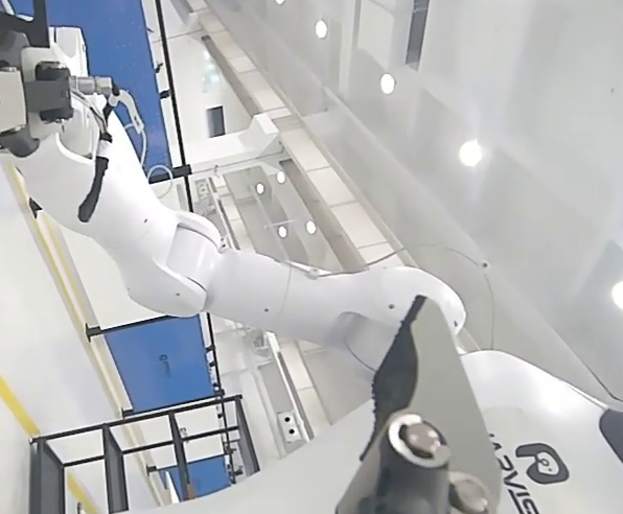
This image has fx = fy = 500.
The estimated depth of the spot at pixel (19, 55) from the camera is 0.6 feet.
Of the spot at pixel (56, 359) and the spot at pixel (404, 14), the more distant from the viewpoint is the spot at pixel (404, 14).
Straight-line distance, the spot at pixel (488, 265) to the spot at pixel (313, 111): 9.8 feet.
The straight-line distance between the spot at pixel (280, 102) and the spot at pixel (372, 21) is 5.9 feet.
